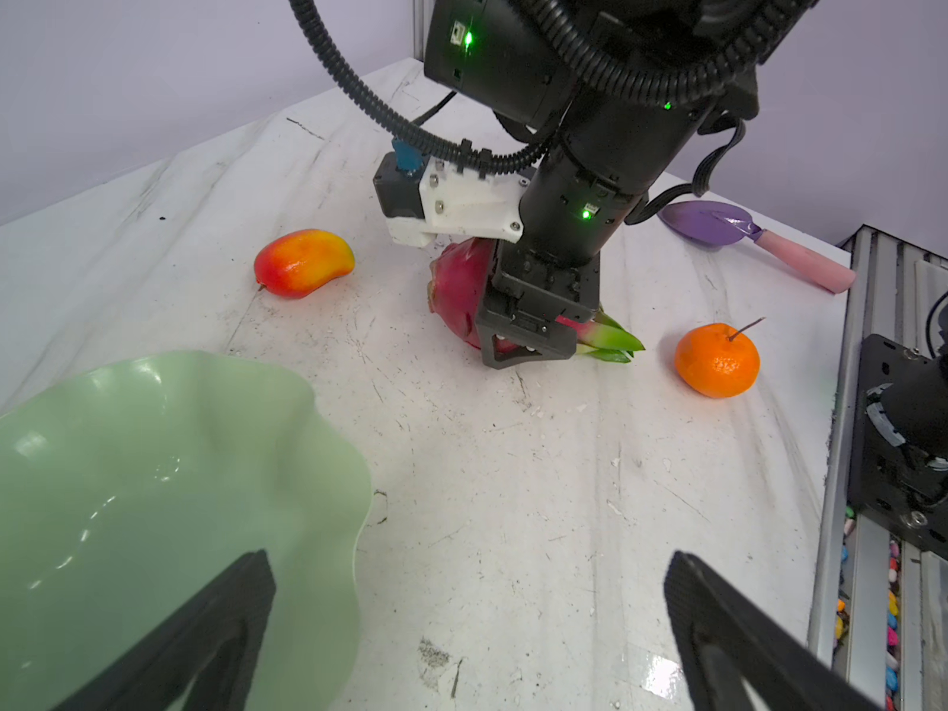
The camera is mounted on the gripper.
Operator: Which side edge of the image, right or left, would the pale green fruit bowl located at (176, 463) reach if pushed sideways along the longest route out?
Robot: right
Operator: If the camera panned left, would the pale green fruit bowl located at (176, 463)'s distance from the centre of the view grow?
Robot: no
